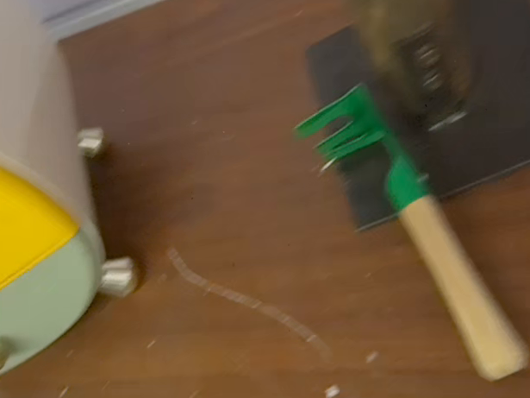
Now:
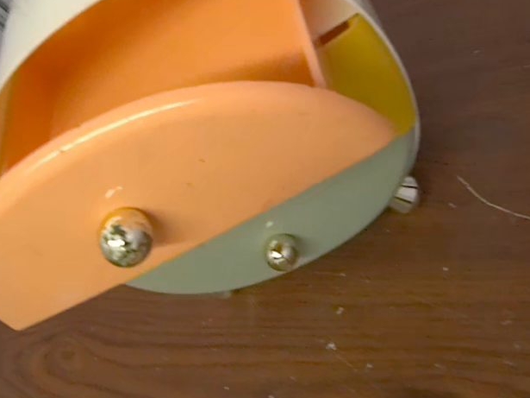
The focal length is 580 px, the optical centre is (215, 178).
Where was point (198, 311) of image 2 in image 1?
out of view
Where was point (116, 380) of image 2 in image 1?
out of view
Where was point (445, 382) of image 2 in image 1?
out of view
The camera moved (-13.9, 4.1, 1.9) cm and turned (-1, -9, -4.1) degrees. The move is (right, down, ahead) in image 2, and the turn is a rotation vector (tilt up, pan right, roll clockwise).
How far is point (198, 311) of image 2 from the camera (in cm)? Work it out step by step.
Same point in image 1: out of view, so can't triangulate
Estimated depth ≈ 47.7 cm
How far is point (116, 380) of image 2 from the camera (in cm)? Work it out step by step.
Same point in image 1: out of view, so can't triangulate
Estimated depth ≈ 49.6 cm
